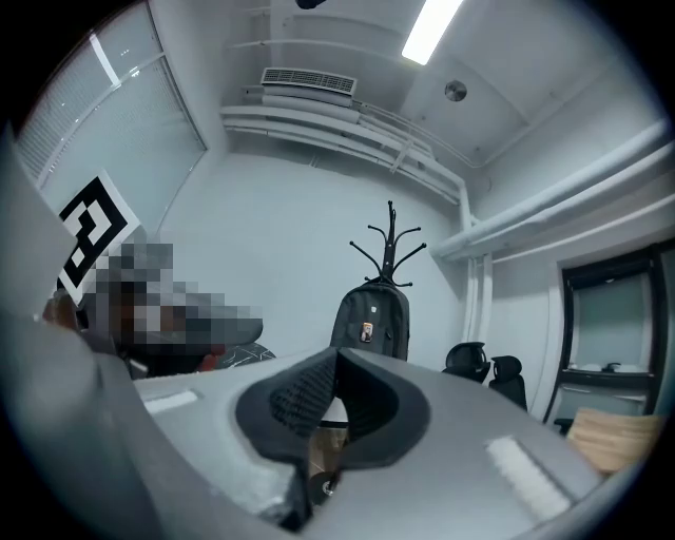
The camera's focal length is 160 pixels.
What depth does the camera see the surface at (287, 268) at? (Unit: metres)
Estimated at 1.36 m.
Checking: how far is the surface at (410, 242) from my camera right now? (Unit: metres)
Depth: 1.65 m.
Work out how far the backpack at (372, 325) is from the camera's viewpoint. (Unit: metres)
About 0.60 m.
How far does the camera sit from the surface at (451, 177)? (Unit: metres)
About 1.38 m from the camera.
Taking depth into account, what's the distance between the surface at (340, 186) and the backpack at (372, 325)? (Unit: metres)
Looks like 1.52 m.
What's the camera depth reading for the surface at (306, 136)? (Unit: metres)
Around 1.36 m.
Looking at this photo, what's the depth of the surface at (340, 186)? (Unit: metres)
1.62 m or so.
